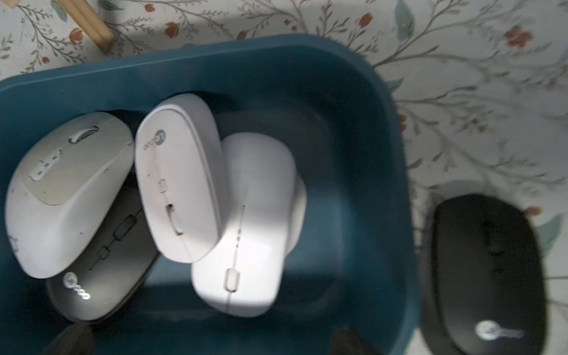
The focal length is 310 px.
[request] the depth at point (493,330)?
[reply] Roughly 7.8 inches from the viewpoint.
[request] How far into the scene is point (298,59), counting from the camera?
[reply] Estimated at 6.7 inches.
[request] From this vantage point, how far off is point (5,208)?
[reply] Somewhere near 6.4 inches.
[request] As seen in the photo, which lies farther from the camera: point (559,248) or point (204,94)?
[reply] Point (559,248).
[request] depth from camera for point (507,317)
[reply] Somewhere near 7.8 inches.
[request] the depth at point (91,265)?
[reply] Its depth is about 7.0 inches.
